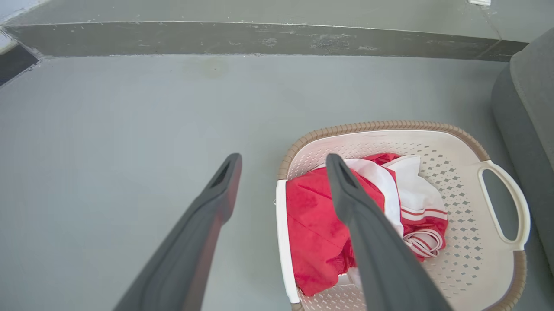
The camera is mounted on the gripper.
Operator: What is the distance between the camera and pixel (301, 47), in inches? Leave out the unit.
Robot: 17.8
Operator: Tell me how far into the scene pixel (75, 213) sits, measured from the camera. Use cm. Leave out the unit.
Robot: 32.0
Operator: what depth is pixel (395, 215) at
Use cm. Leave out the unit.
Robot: 29.4
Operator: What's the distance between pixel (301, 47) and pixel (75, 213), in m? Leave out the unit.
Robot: 0.505
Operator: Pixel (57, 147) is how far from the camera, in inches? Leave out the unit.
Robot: 13.5
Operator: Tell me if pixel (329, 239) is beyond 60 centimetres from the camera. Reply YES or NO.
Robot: NO
